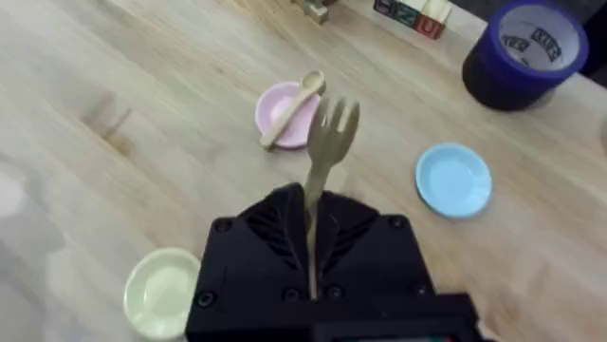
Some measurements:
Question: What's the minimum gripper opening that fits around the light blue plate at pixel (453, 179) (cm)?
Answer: 8.1 cm.

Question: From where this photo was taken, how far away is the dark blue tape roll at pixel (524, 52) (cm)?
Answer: 40.4 cm.

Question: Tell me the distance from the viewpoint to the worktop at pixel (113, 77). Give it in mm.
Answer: 412 mm.

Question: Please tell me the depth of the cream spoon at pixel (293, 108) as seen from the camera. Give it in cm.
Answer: 38.8 cm.

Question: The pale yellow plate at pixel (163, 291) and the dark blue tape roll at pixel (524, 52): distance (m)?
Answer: 0.471 m.

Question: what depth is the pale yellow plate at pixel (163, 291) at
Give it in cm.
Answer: 33.3 cm.

